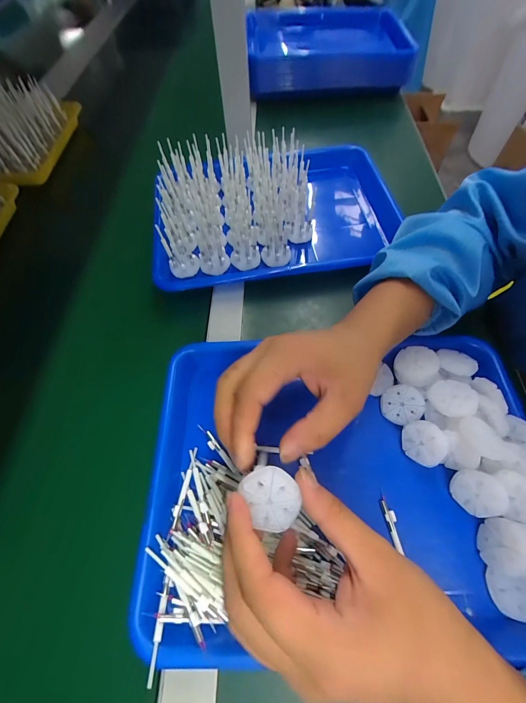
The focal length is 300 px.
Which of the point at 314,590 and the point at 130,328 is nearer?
the point at 314,590

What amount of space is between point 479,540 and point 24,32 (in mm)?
1929

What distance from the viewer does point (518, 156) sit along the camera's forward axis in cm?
130.1

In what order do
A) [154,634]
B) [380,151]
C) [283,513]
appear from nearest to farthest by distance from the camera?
[283,513]
[154,634]
[380,151]

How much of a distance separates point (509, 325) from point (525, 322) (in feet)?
0.060

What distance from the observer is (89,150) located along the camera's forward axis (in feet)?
1.982

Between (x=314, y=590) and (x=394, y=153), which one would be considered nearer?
(x=314, y=590)

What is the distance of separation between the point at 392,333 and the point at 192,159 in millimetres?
365

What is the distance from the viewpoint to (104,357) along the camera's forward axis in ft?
2.434

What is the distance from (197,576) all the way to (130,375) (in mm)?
629

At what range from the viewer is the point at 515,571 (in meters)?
0.216

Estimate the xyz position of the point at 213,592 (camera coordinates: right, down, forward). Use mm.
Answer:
(-36, 174, 221)

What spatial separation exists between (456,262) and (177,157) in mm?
373

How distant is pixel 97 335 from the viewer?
2.386 feet

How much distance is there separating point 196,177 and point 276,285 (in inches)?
7.89

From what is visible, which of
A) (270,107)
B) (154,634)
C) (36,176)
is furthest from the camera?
(270,107)

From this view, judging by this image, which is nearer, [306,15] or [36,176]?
[36,176]

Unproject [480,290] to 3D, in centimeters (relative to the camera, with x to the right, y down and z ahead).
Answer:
(20.2, -5.7, 28.2)

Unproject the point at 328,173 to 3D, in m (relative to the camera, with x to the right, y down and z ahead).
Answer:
(0.106, -0.287, 0.491)

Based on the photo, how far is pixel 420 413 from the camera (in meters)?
0.283

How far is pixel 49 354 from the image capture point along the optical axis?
27.25 inches

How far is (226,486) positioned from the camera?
266 millimetres

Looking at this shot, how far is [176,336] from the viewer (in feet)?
2.566
